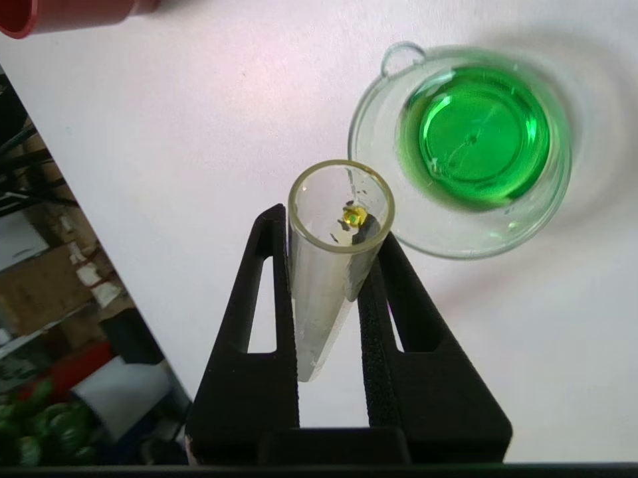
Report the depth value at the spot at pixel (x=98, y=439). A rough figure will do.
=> About 213 cm
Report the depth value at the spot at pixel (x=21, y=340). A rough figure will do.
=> About 230 cm
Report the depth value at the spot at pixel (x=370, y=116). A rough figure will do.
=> About 20 cm
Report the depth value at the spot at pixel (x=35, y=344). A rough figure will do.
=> About 256 cm
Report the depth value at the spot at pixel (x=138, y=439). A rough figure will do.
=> About 222 cm
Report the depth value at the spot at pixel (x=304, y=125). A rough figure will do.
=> About 26 cm
